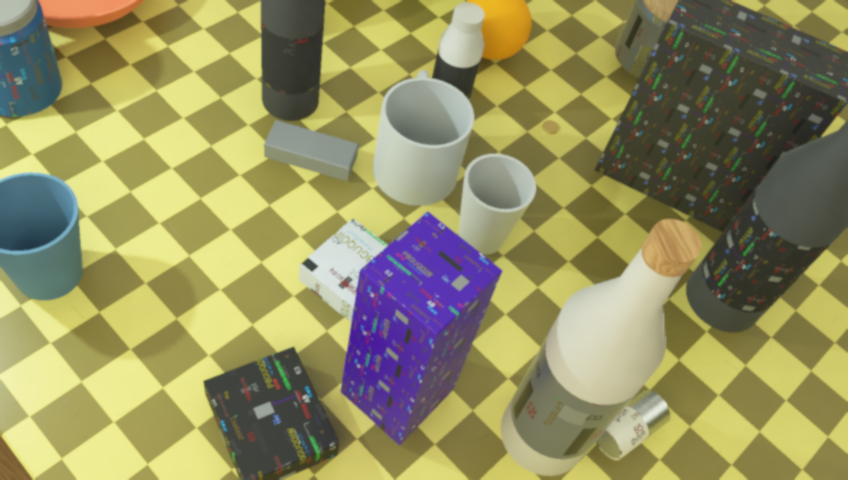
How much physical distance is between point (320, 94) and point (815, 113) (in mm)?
486

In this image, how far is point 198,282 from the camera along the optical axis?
2.581 ft

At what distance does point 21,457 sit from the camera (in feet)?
2.228

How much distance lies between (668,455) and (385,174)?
36.7cm

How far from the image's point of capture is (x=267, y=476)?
0.674 m

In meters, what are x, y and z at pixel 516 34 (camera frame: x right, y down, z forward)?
(0.101, -0.225, 0.953)

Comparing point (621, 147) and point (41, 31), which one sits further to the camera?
point (621, 147)

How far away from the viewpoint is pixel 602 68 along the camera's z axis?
102.0 centimetres

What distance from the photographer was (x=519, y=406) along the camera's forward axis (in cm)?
69.2

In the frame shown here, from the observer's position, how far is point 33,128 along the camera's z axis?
0.855 metres

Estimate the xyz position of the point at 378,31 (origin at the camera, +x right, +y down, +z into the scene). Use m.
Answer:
(-0.052, -0.239, 1.001)

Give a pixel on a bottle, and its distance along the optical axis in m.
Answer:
(461,49), 0.865 m

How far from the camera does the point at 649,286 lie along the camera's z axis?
0.525 m

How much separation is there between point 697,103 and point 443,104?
0.241 metres

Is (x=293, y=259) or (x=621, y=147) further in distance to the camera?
(x=621, y=147)

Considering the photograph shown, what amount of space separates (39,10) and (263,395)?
417mm

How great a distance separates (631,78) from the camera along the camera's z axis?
1018 millimetres

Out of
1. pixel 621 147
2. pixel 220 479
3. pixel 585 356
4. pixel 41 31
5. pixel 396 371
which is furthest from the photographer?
pixel 621 147
